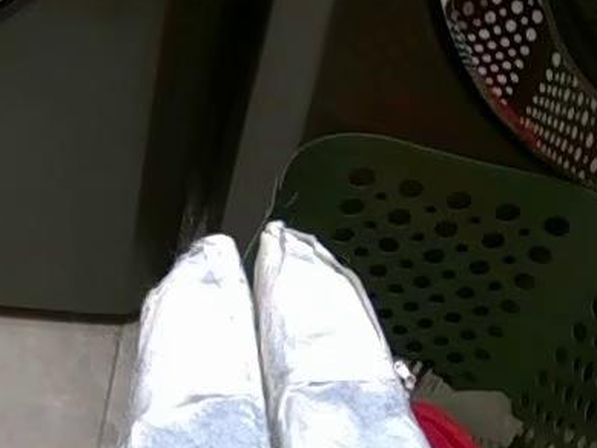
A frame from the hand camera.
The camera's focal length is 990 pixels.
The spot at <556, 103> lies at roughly 77.3 cm from the camera.
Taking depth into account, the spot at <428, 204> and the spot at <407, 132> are 6.9 cm apart.
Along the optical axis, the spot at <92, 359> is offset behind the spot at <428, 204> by 14.1 cm.
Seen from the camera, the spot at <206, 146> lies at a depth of 89.8 cm.
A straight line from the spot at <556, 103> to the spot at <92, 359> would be 49.8 cm long.
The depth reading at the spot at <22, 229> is 90.5 cm.
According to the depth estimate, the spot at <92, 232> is 91.7 cm from the camera.
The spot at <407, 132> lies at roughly 80.8 cm from the camera.
